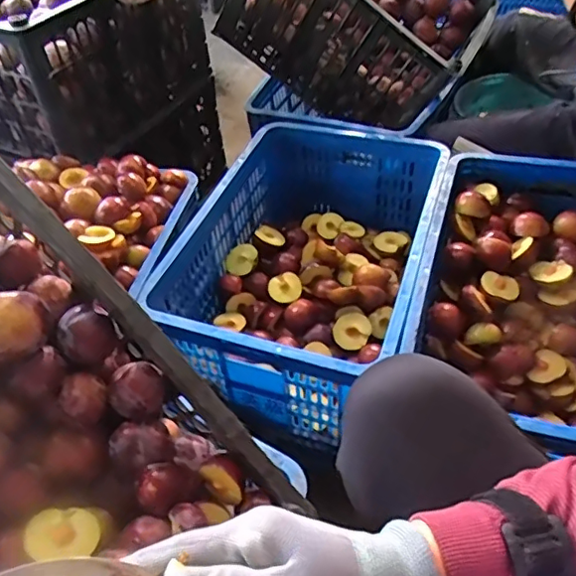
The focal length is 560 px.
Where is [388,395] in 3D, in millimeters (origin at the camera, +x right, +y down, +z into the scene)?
(90, 96, 501)

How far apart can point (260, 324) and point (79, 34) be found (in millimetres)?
587

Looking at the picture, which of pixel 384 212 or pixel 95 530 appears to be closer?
pixel 95 530

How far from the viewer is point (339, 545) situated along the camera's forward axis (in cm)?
27.7

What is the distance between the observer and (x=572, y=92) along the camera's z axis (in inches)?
42.58

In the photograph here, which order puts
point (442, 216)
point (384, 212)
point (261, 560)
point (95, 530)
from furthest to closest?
point (384, 212)
point (442, 216)
point (95, 530)
point (261, 560)

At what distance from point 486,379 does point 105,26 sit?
886 mm

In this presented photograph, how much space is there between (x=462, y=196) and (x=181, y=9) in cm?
69.5

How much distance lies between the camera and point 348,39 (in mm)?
1124

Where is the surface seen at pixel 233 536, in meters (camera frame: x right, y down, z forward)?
(-0.026, 0.121, 0.273)

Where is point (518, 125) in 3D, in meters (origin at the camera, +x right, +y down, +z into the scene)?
(0.396, -0.278, 0.960)

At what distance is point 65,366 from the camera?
0.509m

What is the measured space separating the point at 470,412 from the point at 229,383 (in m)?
0.430

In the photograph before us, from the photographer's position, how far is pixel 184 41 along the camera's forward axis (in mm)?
1211

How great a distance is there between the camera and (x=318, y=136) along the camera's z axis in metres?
1.103

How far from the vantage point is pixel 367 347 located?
3.015ft

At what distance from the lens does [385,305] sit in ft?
3.204

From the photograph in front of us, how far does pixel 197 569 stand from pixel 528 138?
36.43 inches

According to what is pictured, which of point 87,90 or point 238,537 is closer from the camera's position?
point 238,537

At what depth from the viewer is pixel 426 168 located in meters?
1.052

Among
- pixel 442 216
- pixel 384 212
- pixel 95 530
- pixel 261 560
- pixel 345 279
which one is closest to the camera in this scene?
pixel 261 560

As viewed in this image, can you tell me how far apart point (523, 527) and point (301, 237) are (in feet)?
2.749

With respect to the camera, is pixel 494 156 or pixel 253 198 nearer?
pixel 494 156
